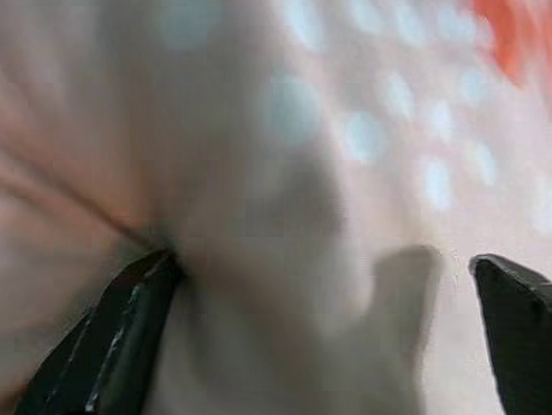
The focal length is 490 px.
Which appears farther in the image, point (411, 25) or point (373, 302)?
point (411, 25)

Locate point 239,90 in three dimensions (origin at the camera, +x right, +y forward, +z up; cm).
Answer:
(-0.6, 8.8, 2.1)

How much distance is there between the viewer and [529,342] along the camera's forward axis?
0.08 m

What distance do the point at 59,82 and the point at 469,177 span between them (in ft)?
0.34

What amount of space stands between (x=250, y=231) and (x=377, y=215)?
2.8 cm

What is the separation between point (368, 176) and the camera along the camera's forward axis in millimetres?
101

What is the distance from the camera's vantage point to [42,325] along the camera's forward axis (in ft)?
0.28

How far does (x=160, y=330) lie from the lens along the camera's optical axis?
91 mm

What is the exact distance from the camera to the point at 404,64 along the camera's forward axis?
123 millimetres

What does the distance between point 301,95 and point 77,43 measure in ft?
0.13

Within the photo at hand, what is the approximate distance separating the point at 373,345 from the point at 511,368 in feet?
0.08

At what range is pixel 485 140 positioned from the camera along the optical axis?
14.1 cm

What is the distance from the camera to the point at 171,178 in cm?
9.3

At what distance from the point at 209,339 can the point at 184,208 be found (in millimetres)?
25

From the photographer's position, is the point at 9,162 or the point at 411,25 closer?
the point at 9,162

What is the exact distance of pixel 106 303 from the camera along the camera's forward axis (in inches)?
3.23

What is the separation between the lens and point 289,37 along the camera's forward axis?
0.302 feet

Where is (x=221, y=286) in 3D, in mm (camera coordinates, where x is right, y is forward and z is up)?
(-10, 91, -15)

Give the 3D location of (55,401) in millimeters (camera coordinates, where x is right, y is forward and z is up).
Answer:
(-30, 66, -26)

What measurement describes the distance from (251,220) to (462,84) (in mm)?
87
